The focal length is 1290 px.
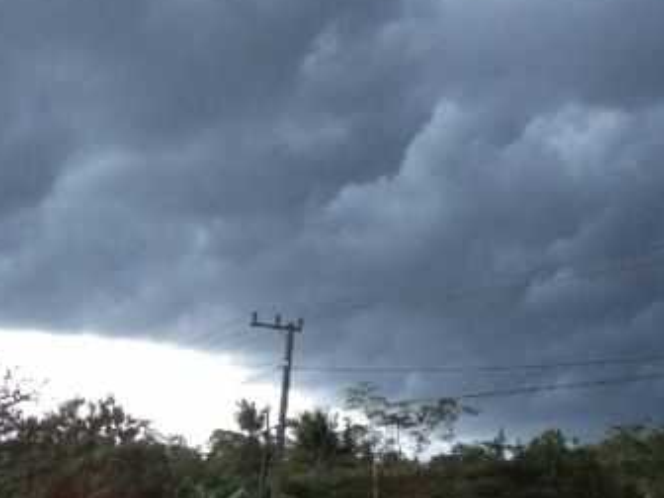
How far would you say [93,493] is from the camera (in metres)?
59.4

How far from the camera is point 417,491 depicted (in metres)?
53.5

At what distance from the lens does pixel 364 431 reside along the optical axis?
2548 inches

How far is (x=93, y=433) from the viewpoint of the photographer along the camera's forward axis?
204 ft

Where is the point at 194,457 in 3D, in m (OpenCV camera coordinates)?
(-6.89, 10.52, 65.16)

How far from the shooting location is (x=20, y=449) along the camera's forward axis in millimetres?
65889

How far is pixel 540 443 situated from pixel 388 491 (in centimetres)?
845

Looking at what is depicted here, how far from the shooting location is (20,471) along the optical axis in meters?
62.0

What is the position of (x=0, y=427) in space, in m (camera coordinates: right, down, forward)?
(-18.36, 9.98, 72.62)

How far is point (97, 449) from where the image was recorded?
197 feet

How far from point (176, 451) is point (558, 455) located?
2354cm

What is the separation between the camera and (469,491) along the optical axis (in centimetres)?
4756

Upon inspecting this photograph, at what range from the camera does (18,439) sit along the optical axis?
68.1 meters

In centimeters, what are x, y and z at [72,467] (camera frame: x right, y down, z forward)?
(-1188, 1003, 5959)
